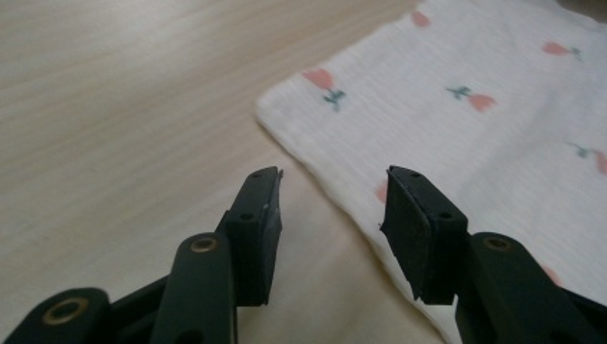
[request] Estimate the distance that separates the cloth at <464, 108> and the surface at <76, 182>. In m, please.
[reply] 0.203m.
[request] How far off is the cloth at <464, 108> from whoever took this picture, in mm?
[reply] 186mm.
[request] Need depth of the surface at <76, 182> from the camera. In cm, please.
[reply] 12.5cm.
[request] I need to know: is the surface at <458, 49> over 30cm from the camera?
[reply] Nope.
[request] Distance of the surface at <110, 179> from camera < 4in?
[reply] Nope.
